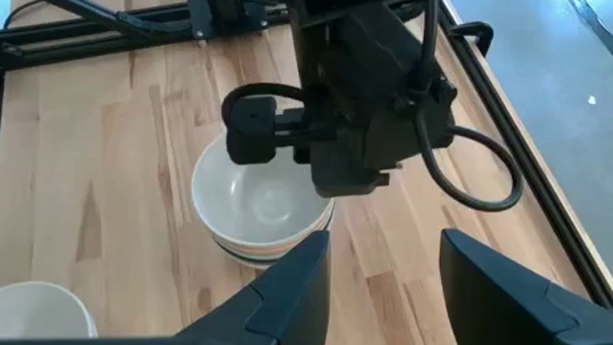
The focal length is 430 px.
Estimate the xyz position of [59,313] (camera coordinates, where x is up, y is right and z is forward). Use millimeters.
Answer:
(-155, -269, 500)

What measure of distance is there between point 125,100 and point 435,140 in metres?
0.570

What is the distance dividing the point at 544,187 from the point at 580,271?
0.411ft

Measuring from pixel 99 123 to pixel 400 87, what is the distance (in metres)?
0.580

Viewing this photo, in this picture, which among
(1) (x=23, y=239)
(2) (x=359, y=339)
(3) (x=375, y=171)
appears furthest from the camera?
(1) (x=23, y=239)

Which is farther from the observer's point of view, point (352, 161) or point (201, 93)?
point (201, 93)

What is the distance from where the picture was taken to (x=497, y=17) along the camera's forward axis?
2.014 m

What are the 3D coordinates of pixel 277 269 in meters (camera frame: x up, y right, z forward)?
(-0.018, -0.005, 0.081)

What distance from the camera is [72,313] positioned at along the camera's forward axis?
48.9 centimetres

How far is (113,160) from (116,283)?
0.183 meters

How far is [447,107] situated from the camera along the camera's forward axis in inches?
10.00

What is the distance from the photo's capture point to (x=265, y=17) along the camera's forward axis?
2.470 feet

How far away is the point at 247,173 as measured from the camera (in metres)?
0.542

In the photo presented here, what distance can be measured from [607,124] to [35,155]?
6.385 feet

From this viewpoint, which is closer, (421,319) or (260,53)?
(421,319)

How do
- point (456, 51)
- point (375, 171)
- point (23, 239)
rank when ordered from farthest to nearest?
point (456, 51) → point (23, 239) → point (375, 171)

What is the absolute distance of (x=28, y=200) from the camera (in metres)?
0.624

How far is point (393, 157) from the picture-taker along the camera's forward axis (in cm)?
27.3

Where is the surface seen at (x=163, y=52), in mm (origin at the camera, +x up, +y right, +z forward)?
(202, -238, 754)

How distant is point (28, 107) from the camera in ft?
2.308

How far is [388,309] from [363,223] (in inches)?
4.73

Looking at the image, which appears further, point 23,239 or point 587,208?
point 587,208

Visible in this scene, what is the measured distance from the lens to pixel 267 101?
14.79 inches
